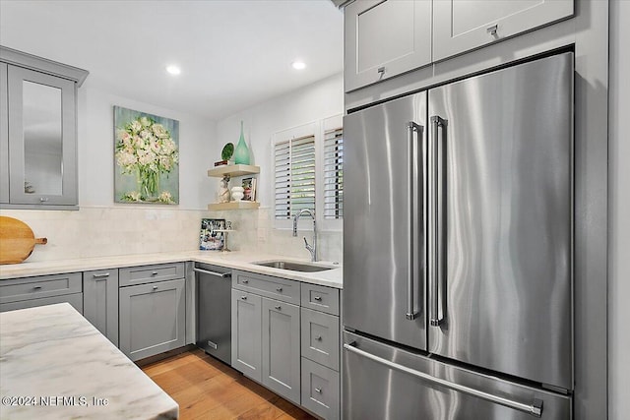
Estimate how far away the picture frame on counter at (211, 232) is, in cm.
393.9
